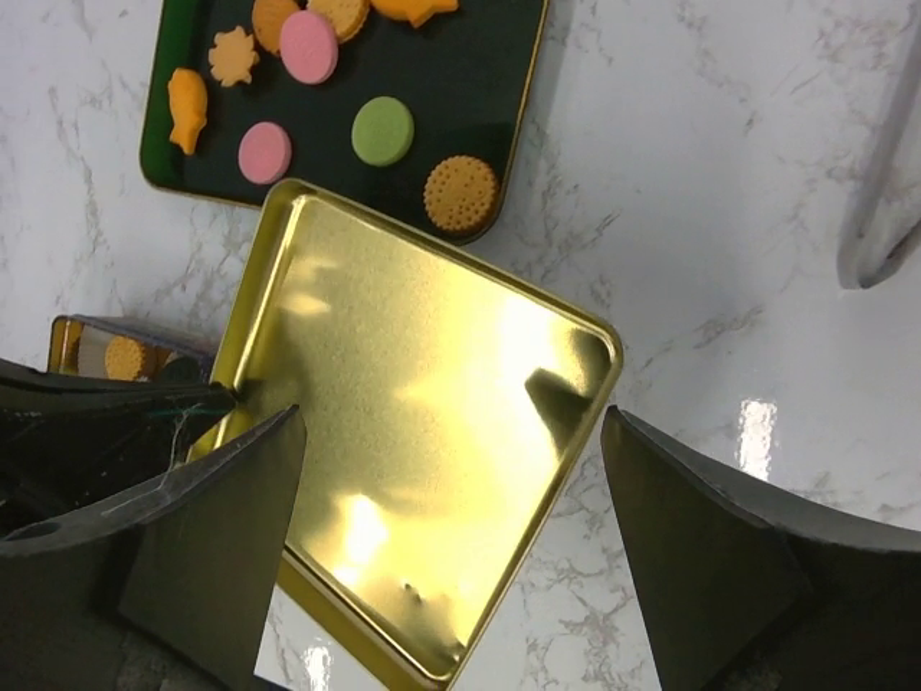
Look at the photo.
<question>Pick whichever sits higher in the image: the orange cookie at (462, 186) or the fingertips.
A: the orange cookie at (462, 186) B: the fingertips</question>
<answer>A</answer>
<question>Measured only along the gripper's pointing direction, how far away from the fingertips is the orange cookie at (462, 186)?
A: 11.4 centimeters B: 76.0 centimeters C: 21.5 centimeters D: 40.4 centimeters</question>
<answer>C</answer>
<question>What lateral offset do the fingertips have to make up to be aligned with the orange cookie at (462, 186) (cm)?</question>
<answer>0.6 centimeters to the right</answer>
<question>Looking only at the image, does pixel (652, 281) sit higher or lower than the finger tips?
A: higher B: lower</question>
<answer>A</answer>
